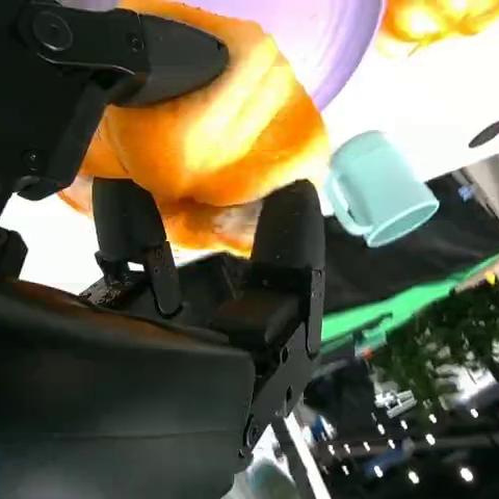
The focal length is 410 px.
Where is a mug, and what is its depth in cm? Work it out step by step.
Position in the image: (376, 187)
Edge pixels: (337, 219), (409, 163)
Span in the image = √((409 - 337)² + (219 - 163)²) = 91 px
Real span ≈ 9.5 cm
Distance = focal length × real span / span in the image = 410 × 9.5 / 91 = 42.8 cm
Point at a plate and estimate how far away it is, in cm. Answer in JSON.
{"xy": [330, 43], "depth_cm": 25.7}
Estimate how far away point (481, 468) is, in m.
3.772
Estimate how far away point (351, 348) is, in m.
1.271
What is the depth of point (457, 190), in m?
1.048
